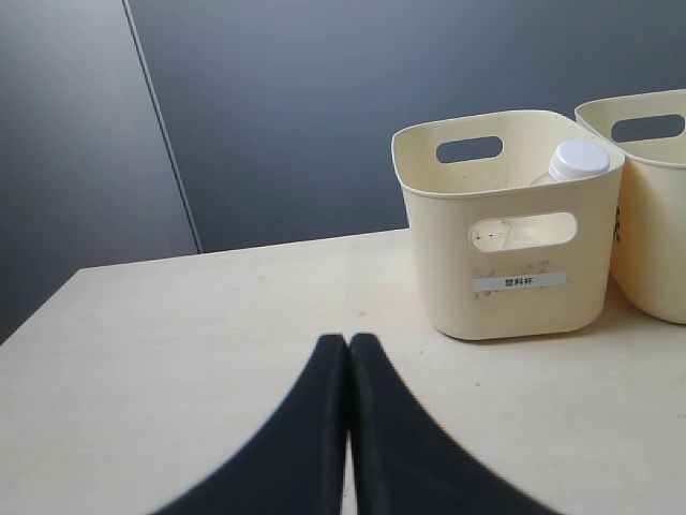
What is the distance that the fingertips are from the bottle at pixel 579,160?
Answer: The fingertips are 15.4 inches from the bottle at pixel 579,160.
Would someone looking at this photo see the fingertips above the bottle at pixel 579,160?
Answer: No.
